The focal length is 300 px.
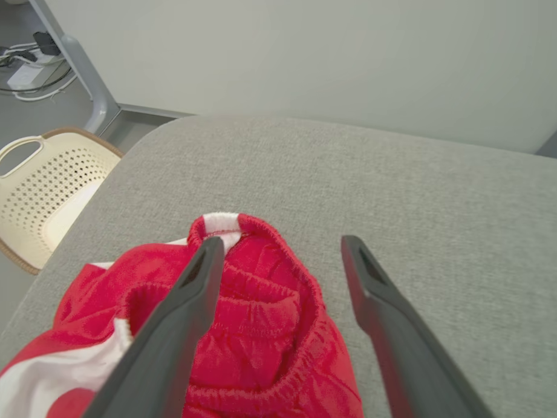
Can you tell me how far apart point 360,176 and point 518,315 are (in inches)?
5.23

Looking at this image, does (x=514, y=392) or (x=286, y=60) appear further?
(x=286, y=60)

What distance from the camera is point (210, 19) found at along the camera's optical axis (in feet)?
1.723

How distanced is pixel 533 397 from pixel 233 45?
61.5cm

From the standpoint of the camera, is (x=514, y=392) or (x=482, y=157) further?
(x=482, y=157)

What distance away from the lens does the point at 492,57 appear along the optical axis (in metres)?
0.438

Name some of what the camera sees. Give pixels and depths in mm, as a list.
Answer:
- cream perforated basket (42, 185): 655 mm
- power strip (31, 74): 971 mm

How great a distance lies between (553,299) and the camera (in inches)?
6.35

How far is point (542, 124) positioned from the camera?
493 mm

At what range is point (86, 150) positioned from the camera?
25.51 inches

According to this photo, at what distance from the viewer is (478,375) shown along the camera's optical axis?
14.2 centimetres

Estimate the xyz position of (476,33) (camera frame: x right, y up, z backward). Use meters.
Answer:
(0.288, 0.257, -0.420)

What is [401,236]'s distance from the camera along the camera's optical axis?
19.3 centimetres

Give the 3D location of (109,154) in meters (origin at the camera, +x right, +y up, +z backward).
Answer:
(-0.358, 0.115, -0.637)

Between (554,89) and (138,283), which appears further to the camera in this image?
(554,89)

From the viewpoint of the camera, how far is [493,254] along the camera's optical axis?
0.181 meters

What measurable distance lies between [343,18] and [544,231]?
41.9 cm

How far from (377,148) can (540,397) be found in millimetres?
191
